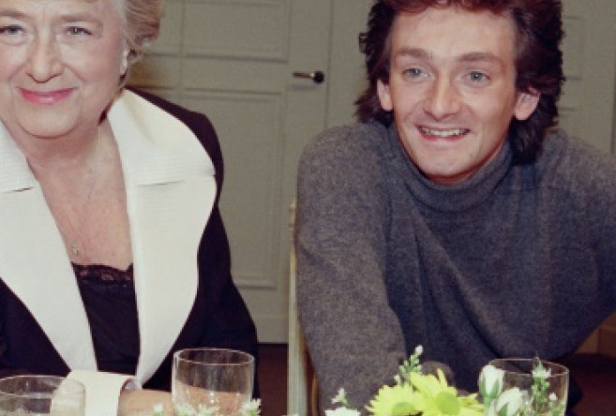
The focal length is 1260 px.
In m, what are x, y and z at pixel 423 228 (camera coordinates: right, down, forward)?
(0.18, 0.03, 2.02)

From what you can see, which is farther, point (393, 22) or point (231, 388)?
point (393, 22)

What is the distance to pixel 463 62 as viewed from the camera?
6.30ft

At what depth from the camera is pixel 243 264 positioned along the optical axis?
5.69 metres

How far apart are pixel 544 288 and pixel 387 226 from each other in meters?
0.28

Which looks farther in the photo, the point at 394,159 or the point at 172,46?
the point at 172,46

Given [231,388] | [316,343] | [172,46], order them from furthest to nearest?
[172,46] > [316,343] > [231,388]

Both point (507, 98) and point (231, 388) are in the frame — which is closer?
point (231, 388)

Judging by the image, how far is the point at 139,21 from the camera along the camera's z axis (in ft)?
6.79

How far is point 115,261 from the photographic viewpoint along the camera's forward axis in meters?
2.12

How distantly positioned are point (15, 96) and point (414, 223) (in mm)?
660

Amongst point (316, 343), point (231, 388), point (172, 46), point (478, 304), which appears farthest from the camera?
point (172, 46)

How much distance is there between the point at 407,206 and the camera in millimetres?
2017

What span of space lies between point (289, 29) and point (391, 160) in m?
3.70

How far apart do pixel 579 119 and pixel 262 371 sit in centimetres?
200

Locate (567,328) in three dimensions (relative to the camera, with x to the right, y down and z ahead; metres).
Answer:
(0.44, 0.20, 2.18)

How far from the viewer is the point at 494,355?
2.09 metres

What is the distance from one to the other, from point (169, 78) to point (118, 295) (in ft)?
11.6

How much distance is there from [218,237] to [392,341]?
0.61 metres

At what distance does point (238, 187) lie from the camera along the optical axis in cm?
565

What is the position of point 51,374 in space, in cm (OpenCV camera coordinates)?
(-39, 25, 193)

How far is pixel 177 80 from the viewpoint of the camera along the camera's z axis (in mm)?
5541

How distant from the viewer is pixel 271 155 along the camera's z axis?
566 cm
